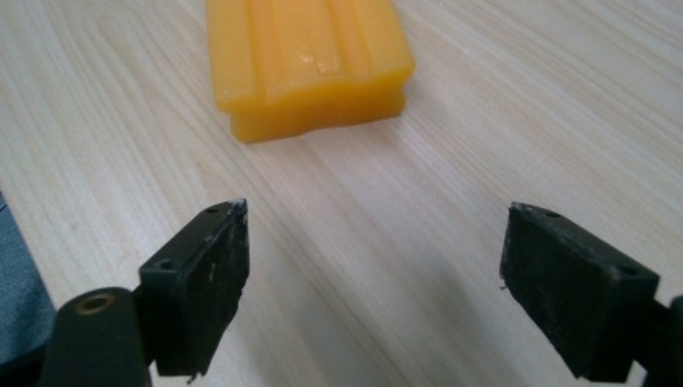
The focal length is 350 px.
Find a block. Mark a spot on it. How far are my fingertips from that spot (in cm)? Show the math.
Where the fingertips would meet: at (368, 213), depth ≈ 11.2 cm
Block: at (306, 55), depth ≈ 12.5 cm
Ahead = object depth - fingertip depth = 12.5 - 11.2 = 1.3 cm
Right of the fingertips ≈ -2.1 cm
Down from the fingertips ≈ -5.6 cm
Straight-line distance = √(ahead² + right² + down²) = √(1.3² + (-2.1)² + (-5.6)²) = 6.1 cm
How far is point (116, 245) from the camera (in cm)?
13.1
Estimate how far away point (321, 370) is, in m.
0.114
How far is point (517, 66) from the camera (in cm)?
15.6
